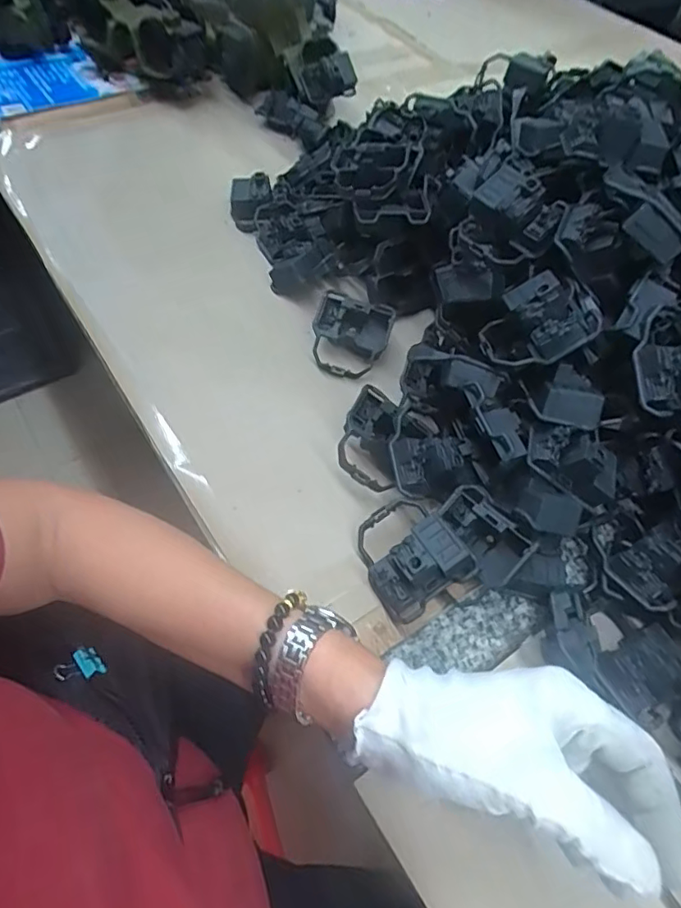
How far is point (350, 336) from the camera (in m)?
0.502
